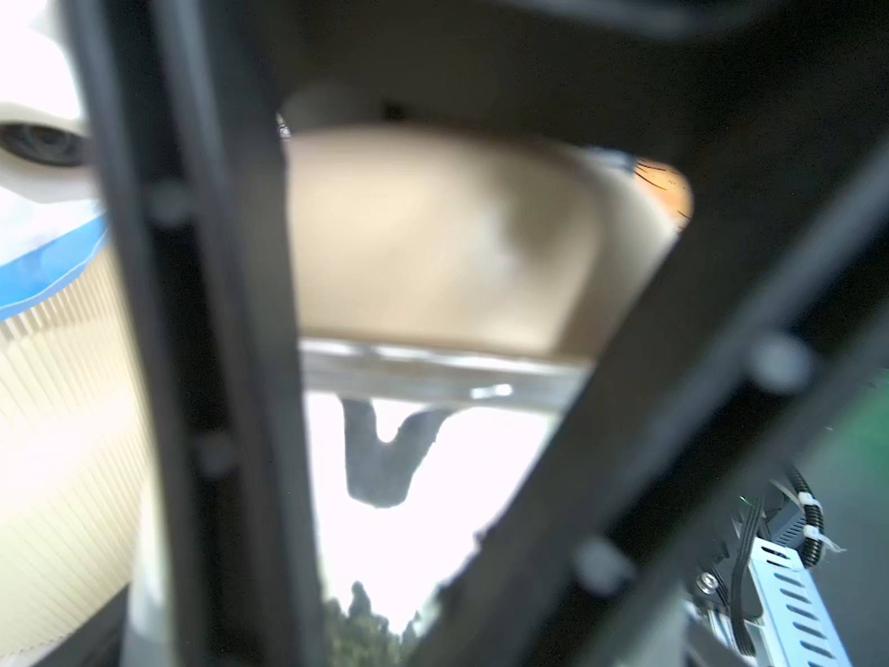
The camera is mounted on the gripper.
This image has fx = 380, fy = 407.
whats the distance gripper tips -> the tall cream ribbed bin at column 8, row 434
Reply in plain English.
Straight-line range from the fingertips to the tall cream ribbed bin at column 8, row 434: 19.1cm.

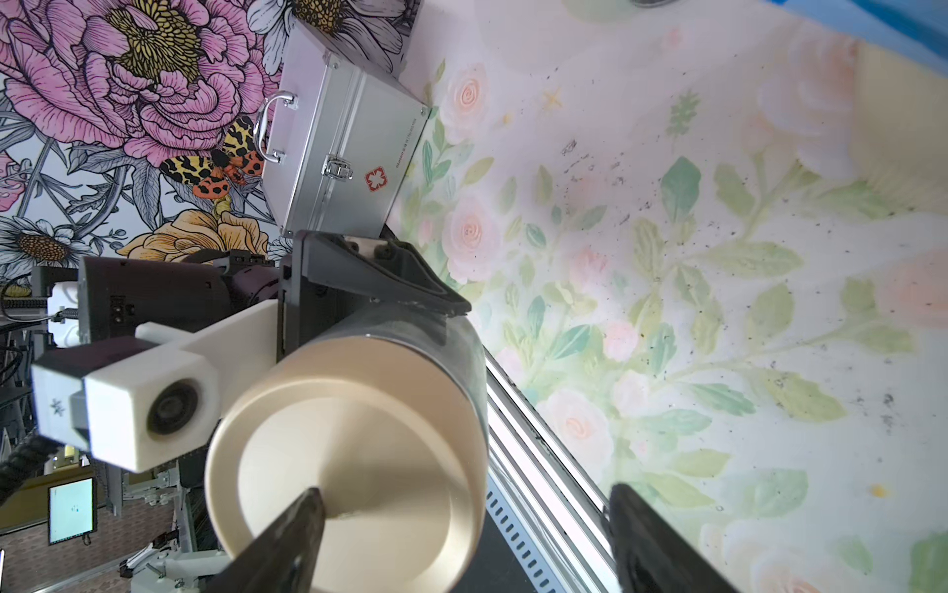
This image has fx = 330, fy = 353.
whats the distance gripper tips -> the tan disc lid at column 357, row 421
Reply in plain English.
Straight-line range from the fingertips to the tan disc lid at column 357, row 421: 3.9cm.

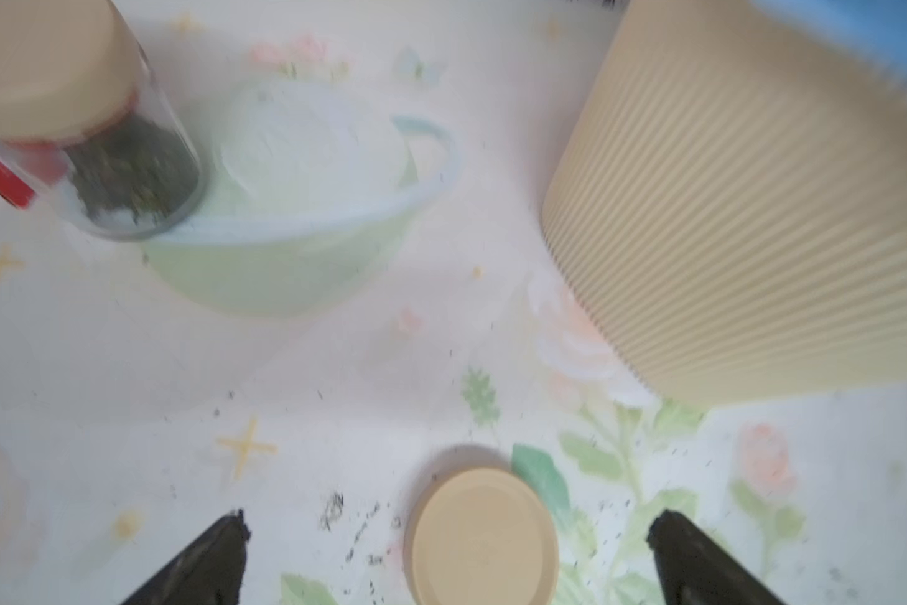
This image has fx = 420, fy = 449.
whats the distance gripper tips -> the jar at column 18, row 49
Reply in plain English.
Straight-line range from the fingertips to the jar at column 18, row 49: 25.9cm.

